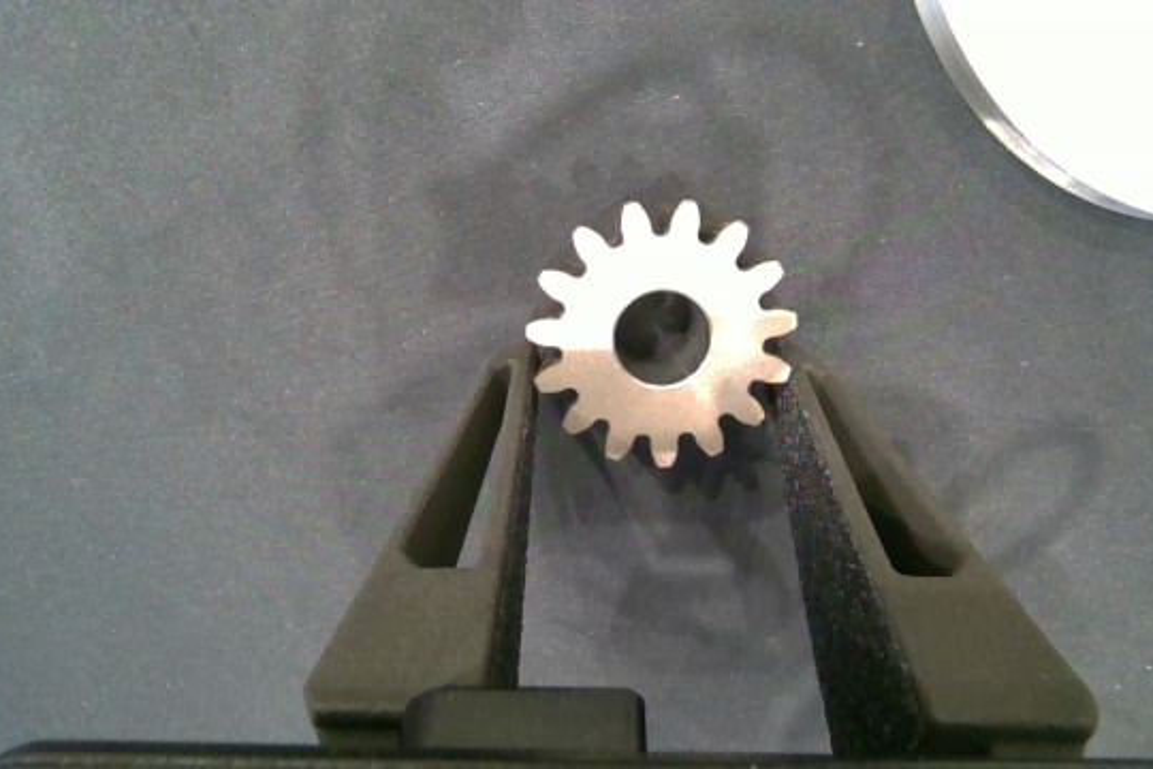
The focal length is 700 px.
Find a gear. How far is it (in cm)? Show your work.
Pixel: (662, 265)
Edges: (627, 203), (687, 433)
Apparent span = √((687 - 627)² + (433 - 203)²) = 238 px
Actual span ≈ 4.0 cm
Distance from the camera = focal length · actual span / apparent span = 700 · 4.0 / 238 = 11.8 cm
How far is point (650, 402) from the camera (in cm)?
11.9
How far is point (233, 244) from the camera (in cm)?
12.6
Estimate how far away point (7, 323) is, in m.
0.13
